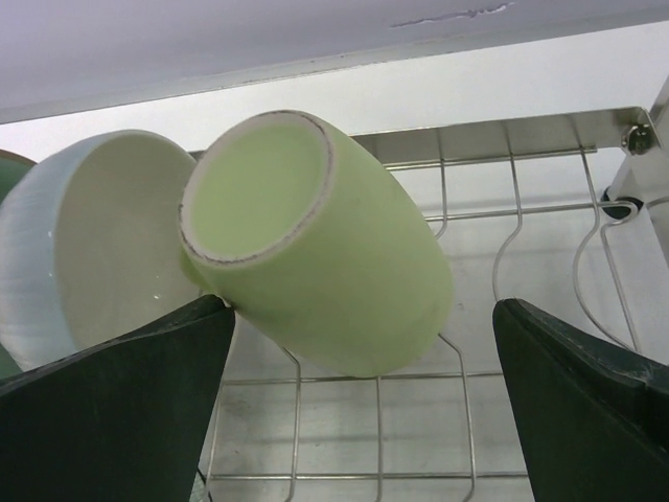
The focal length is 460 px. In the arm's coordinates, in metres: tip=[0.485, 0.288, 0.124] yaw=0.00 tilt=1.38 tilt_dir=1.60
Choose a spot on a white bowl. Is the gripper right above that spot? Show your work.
White bowl: at (105, 211)
Spot straight below the gripper: (396, 385)
Gap right in the image ≈ -0.095 m
Gap up in the image ≈ 0.038 m
Image right, in the arm's axes = (cos(yaw), sin(yaw)) = (cos(0.00), sin(0.00)) = (1.000, 0.000)
Image up, in the arm's axes = (-sin(yaw), cos(yaw)) = (0.000, 1.000)
Move = gap right × image right + gap up × image up = -0.095 × (1.000, 0.000) + 0.038 × (0.000, 1.000) = (-0.095, 0.038) m
Target = tip + move = (0.485, 0.288) + (-0.095, 0.038) = (0.390, 0.326) m
Distance to move = √((-0.095)² + 0.038²) = 0.102 m
Lined up (within 0.02 m)? 0.102 ≥ 0.02, so no
